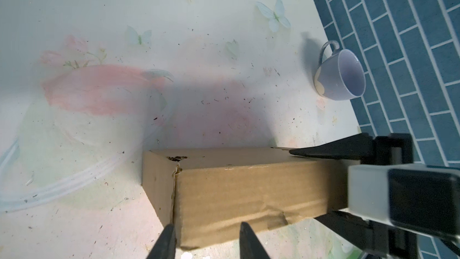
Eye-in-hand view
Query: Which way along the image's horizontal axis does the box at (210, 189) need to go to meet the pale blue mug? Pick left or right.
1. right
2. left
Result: 1.
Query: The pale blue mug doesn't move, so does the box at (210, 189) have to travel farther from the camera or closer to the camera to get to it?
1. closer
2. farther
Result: 2.
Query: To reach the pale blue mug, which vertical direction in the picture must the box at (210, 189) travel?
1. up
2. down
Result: 1.
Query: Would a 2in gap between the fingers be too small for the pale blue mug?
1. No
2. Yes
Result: 2.
